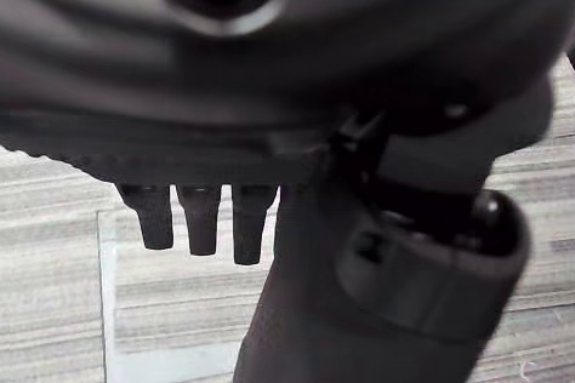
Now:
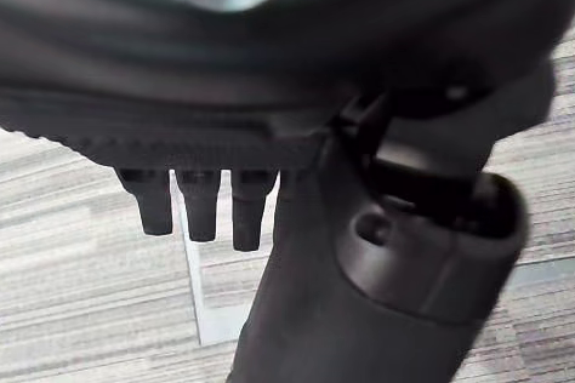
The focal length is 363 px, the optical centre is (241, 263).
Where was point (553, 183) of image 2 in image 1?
out of view
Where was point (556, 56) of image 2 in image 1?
on the gripper
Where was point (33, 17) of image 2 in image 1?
on the gripper
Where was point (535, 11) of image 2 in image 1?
on the gripper
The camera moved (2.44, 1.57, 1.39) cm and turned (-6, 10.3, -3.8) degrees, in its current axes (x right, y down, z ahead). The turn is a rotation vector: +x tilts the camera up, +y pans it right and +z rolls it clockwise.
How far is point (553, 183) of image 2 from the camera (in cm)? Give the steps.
Match in image 1: out of view, so can't triangulate
Depth ~ 74.4 cm
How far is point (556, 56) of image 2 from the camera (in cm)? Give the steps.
Match in image 1: it moves with the camera, so can't triangulate
Depth ~ 4.9 cm
